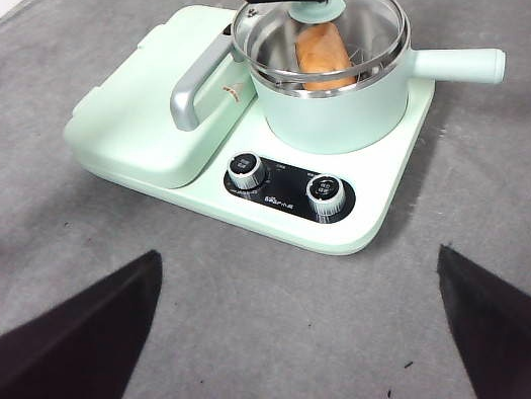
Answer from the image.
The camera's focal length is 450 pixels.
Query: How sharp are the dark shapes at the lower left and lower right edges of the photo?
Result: They are blurry and out of focus.
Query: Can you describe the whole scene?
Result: A pale green countertop cooking appliance with two control knobs sits on a grey surface. On its right side is a matching pot with a glass lid and an orange-brown item inside, and on its left is a closed lid with a silver handle. Dark, blurry gripper fingers show at the lower edges.
Query: In the tool frame, what's the up-or-down component of the offset to the orange-brown potato @ (321, 53) from the tool axis? Answer in a sentence.
Result: According to the wrist camera, the orange-brown potato @ (321, 53) sits relative to the claw's center line at 0.3 inches up.
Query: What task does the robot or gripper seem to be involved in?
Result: It seems to be doing a cooking-related task with a pot, its lid and the food-like item inside.
Query: how far is the orange-brown potato @ (321, 53) off the gripper centerline, left or right? Answer in a sentence.
Result: Relative to the jaws, the side-to-side position of the orange-brown potato @ (321, 53) is 0.8 inches right.
Query: Please estimate how far the orange-brown potato @ (321, 53) lies ahead of the gripper tips along its pointing axis. Answer in a sentence.
Result: Looking down the gripper's axis, the fingertips are behind the orange-brown potato @ (321, 53) by 12.4 inches.
